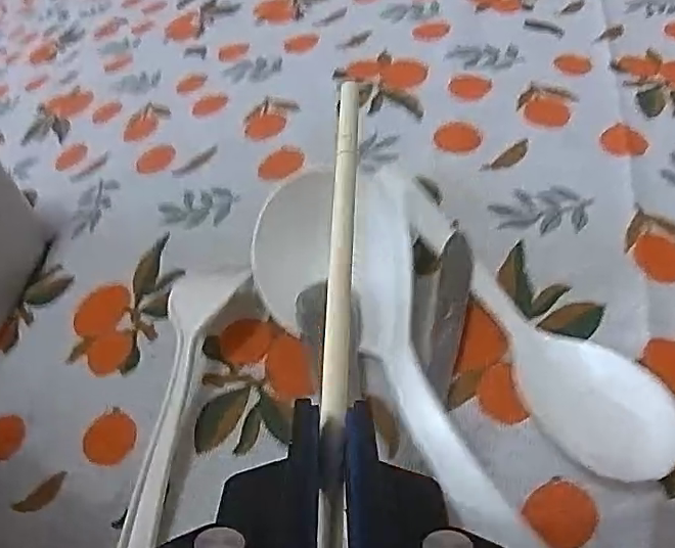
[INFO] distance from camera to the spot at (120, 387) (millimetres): 210
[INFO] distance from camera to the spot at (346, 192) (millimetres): 161
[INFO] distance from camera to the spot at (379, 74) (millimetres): 304
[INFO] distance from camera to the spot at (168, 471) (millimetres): 184
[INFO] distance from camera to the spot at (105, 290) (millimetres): 244
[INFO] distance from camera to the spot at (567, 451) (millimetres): 149
